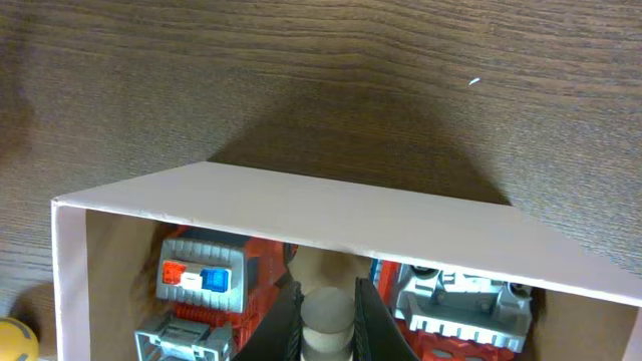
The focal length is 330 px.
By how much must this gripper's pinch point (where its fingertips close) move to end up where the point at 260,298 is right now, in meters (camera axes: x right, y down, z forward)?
(-0.028, 0.023, 0.063)

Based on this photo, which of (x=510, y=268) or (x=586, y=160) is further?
(x=586, y=160)

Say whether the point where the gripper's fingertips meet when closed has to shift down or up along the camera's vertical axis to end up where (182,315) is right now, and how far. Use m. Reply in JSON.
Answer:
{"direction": "down", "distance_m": 0.026}

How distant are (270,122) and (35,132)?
0.166m

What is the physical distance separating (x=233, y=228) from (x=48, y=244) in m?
0.220

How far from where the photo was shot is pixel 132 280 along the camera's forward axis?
139 mm

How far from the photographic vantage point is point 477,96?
17.6 cm

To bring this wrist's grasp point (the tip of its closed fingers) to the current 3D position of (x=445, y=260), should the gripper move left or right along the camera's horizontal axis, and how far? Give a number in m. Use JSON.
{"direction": "right", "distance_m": 0.037}

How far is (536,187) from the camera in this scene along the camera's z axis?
180 millimetres

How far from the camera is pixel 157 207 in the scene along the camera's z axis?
0.108m

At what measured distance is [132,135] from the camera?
0.688ft

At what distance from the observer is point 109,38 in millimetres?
200

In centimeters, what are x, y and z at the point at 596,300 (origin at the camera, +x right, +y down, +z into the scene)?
(9.4, 4.1, 10.9)

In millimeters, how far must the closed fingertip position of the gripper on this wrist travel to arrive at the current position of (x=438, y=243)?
44

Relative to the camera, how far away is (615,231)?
17.8cm

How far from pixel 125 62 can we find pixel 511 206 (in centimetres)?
24.7

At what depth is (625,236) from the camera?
17.7 cm

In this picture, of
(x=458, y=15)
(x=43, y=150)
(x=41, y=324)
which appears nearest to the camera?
(x=458, y=15)

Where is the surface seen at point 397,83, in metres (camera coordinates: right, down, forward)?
(0.044, -0.053, 0.181)

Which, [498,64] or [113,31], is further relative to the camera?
[113,31]

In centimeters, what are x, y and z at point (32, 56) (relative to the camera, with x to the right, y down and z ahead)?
(-18.6, -8.0, 21.0)

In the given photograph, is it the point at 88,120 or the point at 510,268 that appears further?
the point at 88,120

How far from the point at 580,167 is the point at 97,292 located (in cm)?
23.7

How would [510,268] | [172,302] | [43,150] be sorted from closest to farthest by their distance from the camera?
[510,268] → [172,302] → [43,150]

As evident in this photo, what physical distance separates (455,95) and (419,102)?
0.019 meters

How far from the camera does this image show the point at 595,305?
110 millimetres

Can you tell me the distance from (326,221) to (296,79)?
0.340 ft
